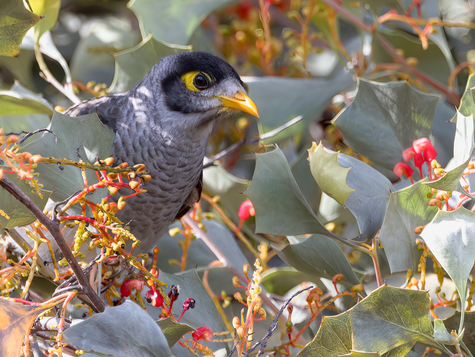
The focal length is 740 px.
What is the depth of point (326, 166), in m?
0.251
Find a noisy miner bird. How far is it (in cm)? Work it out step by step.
Position in the image: (168, 133)
Edge pixels: (136, 250), (198, 51)
Span in pixels = sqrt((198 - 136)^2 + (250 - 51)^2) = 208 px
Physical span ≈ 9.3 cm
Distance from the camera = focal length * physical span / span in pixels = 740 * 9.3 / 208 = 33.1 cm
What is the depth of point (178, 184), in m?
0.331
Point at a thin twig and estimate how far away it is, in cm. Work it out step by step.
Position in the image: (251, 140)
Edge pixels: (202, 166), (301, 117)
Span in pixels = sqrt((301 - 202)^2 + (166 - 117)^2) = 110 px
Physical span ≈ 4.9 cm
Distance from the camera = focal length * physical span / span in pixels = 740 * 4.9 / 110 = 33.0 cm
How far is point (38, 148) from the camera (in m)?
0.238
